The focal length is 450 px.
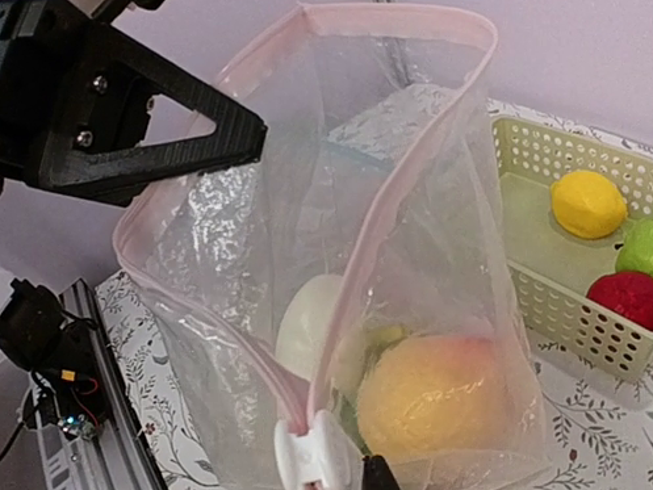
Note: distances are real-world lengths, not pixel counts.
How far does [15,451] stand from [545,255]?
673 mm

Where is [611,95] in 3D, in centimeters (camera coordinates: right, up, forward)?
(40.5, 21.4, 52.5)

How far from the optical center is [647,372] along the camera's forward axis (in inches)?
11.81

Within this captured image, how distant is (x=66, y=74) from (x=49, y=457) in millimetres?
476

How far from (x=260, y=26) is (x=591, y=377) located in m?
0.68

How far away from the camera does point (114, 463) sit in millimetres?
392

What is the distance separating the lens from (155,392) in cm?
45.1

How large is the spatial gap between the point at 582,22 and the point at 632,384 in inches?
18.79

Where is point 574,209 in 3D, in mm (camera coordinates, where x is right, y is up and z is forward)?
(250, 36, 404)

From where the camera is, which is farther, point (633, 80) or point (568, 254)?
point (633, 80)

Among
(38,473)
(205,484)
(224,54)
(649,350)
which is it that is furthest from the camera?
(224,54)

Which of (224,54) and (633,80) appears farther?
(224,54)

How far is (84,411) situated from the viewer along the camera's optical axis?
1.428 feet

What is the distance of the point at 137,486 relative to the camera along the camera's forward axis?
0.37 m

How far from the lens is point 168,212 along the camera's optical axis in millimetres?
150

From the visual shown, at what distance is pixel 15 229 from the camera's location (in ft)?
1.89

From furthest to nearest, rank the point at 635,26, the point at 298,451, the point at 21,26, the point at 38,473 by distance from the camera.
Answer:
the point at 635,26 → the point at 38,473 → the point at 21,26 → the point at 298,451

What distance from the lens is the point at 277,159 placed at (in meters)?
0.17

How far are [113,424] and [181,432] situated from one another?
0.318 ft

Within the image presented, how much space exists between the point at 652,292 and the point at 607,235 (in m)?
0.15

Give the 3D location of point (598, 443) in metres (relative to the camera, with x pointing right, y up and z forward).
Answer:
(0.208, -0.153, 0.277)

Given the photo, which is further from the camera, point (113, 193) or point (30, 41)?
point (113, 193)

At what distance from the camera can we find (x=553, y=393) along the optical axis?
32.2 cm
